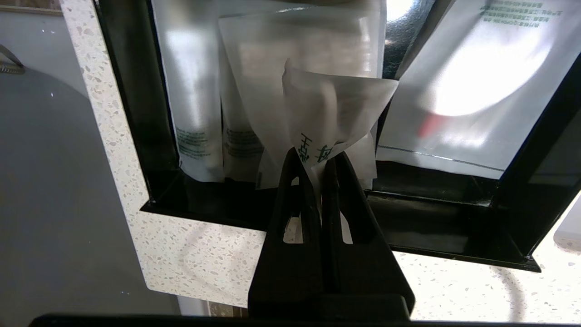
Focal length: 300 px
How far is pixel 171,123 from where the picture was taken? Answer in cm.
About 17.7 cm
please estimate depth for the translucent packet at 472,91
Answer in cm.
About 13.2 cm
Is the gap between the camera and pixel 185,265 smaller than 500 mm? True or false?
True
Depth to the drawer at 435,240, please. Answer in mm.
About 155 mm
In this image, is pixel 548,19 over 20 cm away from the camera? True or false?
False
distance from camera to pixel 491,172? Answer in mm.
About 158 mm
